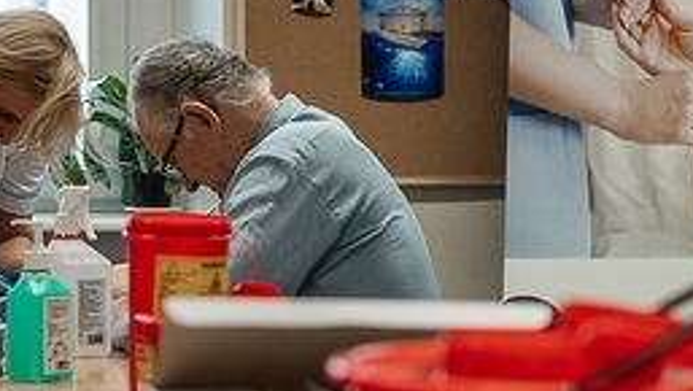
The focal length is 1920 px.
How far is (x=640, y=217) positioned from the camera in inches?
169

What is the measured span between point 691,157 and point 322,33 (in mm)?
868

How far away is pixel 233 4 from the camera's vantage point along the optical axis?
13.8 feet

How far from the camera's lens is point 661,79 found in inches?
169

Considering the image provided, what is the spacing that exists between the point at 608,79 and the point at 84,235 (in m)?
1.78

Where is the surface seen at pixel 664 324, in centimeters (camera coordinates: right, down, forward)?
(18, 7, 108)

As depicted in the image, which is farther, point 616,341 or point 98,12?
point 98,12

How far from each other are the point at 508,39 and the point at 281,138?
1.60 m

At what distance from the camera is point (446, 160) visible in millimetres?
4393

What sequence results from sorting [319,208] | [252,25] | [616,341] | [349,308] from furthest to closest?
[252,25]
[319,208]
[349,308]
[616,341]

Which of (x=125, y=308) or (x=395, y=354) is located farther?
(x=125, y=308)

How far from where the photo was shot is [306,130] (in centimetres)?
288

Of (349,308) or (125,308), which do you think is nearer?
(349,308)

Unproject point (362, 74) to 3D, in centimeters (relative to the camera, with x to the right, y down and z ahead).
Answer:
(4, -27, 433)

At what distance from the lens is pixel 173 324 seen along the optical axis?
122cm

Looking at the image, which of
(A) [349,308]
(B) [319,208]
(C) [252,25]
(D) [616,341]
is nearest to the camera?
(D) [616,341]

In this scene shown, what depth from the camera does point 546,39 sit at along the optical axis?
4.22m

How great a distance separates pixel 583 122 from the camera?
424 cm

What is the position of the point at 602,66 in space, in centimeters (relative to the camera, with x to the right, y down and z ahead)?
(56, -28, 426)

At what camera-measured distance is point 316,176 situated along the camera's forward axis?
2841mm

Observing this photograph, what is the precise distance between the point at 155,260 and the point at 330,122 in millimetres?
707

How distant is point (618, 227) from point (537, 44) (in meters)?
0.44

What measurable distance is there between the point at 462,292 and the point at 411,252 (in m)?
1.53
